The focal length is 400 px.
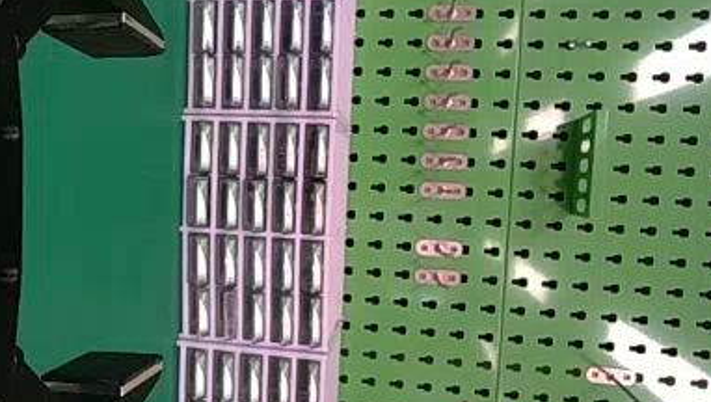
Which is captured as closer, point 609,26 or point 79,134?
point 79,134

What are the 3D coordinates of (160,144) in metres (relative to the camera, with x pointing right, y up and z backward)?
(-0.257, 0.075, -0.533)

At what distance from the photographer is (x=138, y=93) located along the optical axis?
0.486m

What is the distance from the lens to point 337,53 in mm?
554

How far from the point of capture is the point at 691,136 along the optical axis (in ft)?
2.075

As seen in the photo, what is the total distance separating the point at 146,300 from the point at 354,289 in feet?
1.099

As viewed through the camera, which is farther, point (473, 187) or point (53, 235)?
point (473, 187)

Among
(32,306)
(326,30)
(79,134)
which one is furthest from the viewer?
(326,30)

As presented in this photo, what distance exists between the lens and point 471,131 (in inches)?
27.69

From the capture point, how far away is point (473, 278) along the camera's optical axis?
0.687 metres

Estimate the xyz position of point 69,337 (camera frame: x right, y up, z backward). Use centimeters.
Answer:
(-28.5, -13.7, -39.8)

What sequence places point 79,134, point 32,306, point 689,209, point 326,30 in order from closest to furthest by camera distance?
point 32,306, point 79,134, point 326,30, point 689,209

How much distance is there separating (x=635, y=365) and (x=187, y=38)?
0.878m

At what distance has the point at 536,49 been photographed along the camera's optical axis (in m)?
0.659

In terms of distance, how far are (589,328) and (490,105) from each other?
411 mm

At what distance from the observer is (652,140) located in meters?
0.657

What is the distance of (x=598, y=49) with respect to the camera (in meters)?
0.668

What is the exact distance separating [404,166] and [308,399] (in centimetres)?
39.5

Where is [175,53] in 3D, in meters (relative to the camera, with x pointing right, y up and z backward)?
(-0.248, 0.205, -0.556)

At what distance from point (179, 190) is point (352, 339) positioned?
0.386 meters

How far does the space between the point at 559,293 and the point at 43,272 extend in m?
0.704

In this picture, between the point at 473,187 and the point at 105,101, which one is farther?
the point at 473,187

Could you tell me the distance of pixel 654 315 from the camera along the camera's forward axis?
0.651m
